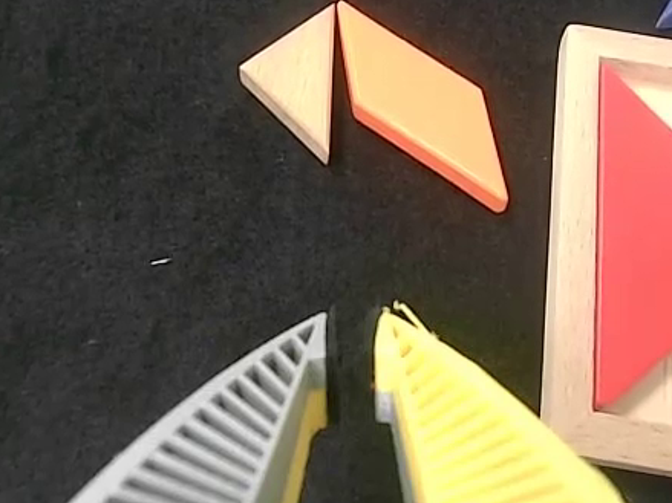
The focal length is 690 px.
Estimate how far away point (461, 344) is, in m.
0.169
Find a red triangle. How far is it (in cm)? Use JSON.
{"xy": [671, 243], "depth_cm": 17.6}
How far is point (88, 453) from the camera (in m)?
0.154
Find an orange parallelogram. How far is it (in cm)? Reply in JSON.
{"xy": [418, 101], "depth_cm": 18.5}
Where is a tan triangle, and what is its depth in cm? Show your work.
Location: (299, 80)
Edges: (240, 80), (330, 84)
Apparent size = √((330 − 240)² + (84 − 80)²) = 90 px
Physical size ≈ 2.5 cm
Distance = focal length × physical size / apparent size = 690 × 2.5 / 90 = 19.2 cm
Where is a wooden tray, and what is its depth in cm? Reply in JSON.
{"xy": [571, 237], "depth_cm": 17.8}
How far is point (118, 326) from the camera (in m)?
0.166
